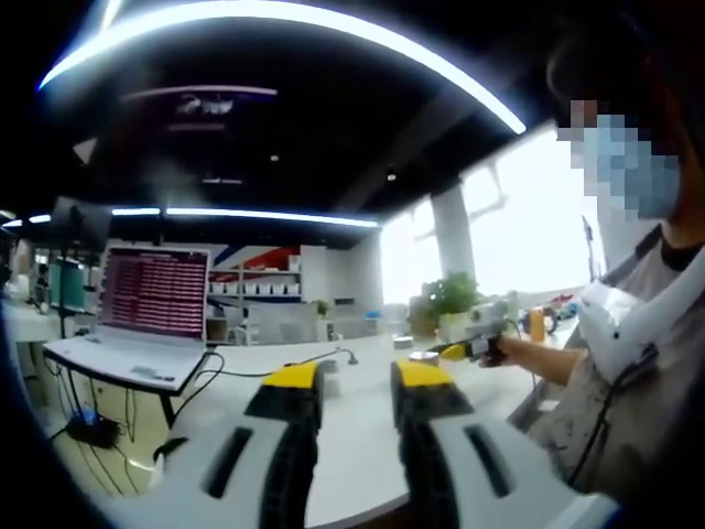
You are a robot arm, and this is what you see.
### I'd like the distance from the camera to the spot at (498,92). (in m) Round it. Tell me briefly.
The camera is 1.6 metres from the spot at (498,92).

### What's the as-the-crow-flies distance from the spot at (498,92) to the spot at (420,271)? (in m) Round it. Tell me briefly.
Best guess: 3.0 metres.

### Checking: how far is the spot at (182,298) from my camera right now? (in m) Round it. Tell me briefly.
I'd say 0.4 metres.

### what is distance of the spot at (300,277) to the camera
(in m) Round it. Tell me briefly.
It's roughly 5.5 metres from the lens.

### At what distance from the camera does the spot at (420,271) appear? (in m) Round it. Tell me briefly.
Around 3.9 metres.

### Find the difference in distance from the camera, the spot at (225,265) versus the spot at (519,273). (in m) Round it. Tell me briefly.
It's 2.7 metres deeper.

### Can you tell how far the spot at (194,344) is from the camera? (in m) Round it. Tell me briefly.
It's about 0.4 metres away.

